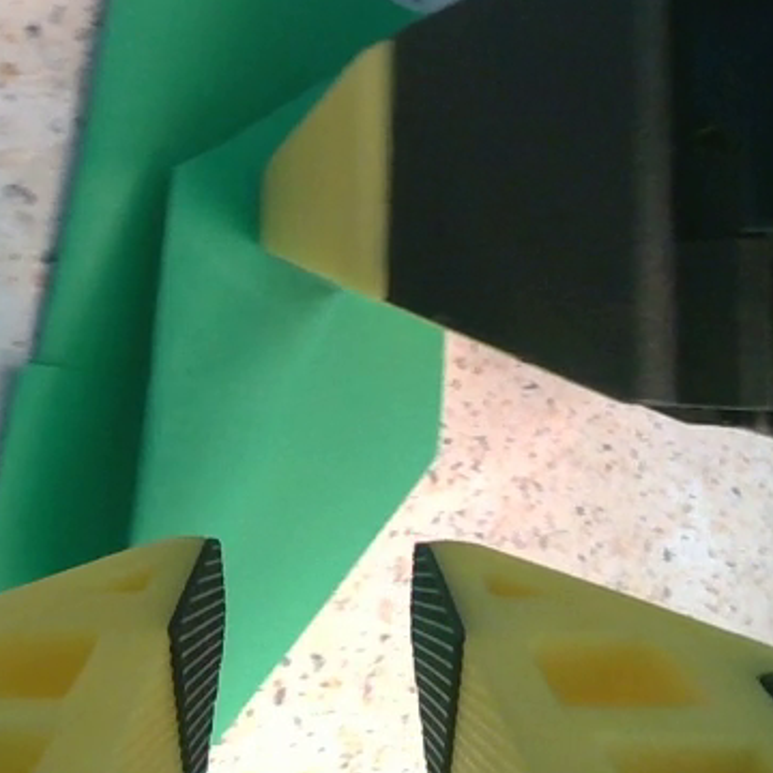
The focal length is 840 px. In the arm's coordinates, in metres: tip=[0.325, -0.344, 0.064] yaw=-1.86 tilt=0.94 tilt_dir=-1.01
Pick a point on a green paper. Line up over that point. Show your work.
Green paper: at (295, 389)
Spot straight below the gripper: (97, 531)
Gap right in the picture: about 0.038 m
Gap up in the picture: about 0.024 m
Picture right, in the arm's axes = (cos(yaw), sin(yaw)) = (cos(-1.86), sin(-1.86)) = (-0.285, -0.958)
Picture up, in the arm's axes = (-sin(yaw), cos(yaw)) = (0.958, -0.285)
Move = gap right * picture right + gap up * picture up = 0.038 * (-0.285, -0.958) + 0.024 * (0.958, -0.285) = (0.012, -0.043) m
Target = tip + move = (0.325, -0.344) + (0.012, -0.043) = (0.337, -0.387) m
Length of the move = sqrt(0.012^2 + (-0.043)^2) = 0.045 m
Lined up already (within 0.02 m)? 0.045 >= 0.02, so no
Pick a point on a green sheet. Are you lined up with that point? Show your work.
Green sheet: at (232, 13)
Spot straight below the gripper: (97, 531)
Gap right in the picture: about 0.021 m
Gap up in the picture: about 0.094 m
Picture right, in the arm's axes = (cos(yaw), sin(yaw)) = (cos(-1.86), sin(-1.86)) = (-0.285, -0.958)
Picture up, in the arm's axes = (-sin(yaw), cos(yaw)) = (0.958, -0.285)
Move = gap right * picture right + gap up * picture up = 0.021 * (-0.285, -0.958) + 0.094 * (0.958, -0.285) = (0.084, -0.047) m
Target = tip + move = (0.325, -0.344) + (0.084, -0.047) = (0.409, -0.391) m
Length of the move = sqrt(0.084^2 + (-0.047)^2) = 0.096 m
Lined up (within 0.02 m)? 0.096 >= 0.02, so no
